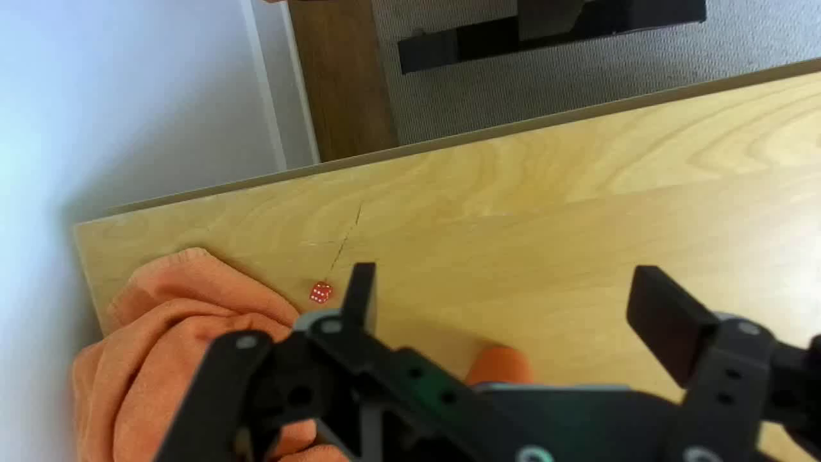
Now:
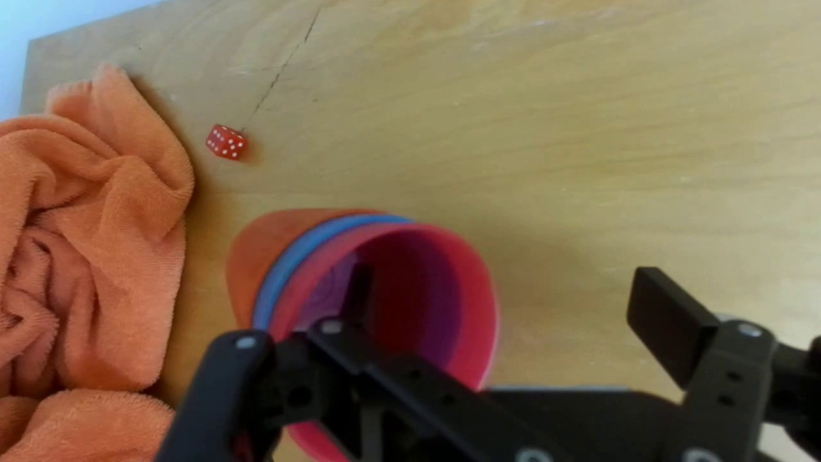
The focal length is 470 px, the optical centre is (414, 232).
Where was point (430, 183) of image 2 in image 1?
[463, 298]
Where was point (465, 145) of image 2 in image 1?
[478, 278]
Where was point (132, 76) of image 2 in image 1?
[211, 251]
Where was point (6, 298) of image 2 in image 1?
hidden
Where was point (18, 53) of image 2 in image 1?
[58, 234]
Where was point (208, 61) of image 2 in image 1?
[279, 238]
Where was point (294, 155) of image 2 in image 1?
hidden
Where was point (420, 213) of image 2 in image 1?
[461, 314]
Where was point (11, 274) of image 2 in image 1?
hidden
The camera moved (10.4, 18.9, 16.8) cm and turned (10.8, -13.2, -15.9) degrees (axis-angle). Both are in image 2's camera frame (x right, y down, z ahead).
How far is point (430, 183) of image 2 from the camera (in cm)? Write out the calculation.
In image 1: (463, 298)
Lens distortion: small
Corrected for the turn = (463, 298) rotated by (-10.8, 13.2, 15.9) degrees = (546, 425)
Shift in y = 425 − 183 = 242 px
Pixels from centre = 425 − 232 = 193 px
Depth = (focal length × move down − pixels from centre × move ahead) ÷ shift = (470 × 18.9 − 193 × 16.8) ÷ 242 = (8883 − 3242.4) ÷ 242 = 5640.6 ÷ 242 = 23.3 cm
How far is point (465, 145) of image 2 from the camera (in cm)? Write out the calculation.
In image 1: (478, 278)
Lens distortion: small
Corrected for the turn = (478, 278) rotated by (-10.8, 13.2, 15.9) degrees = (568, 409)
Shift in y = 409 − 145 = 264 px
Pixels from centre = 409 − 232 = 177 px
Depth = (focal length × move down − pixels from centre × move ahead) ÷ shift = (470 × 18.9 − 177 × 16.8) ÷ 264 = (8883 − 2973.6) ÷ 264 = 5909.4 ÷ 264 = 22.4 cm
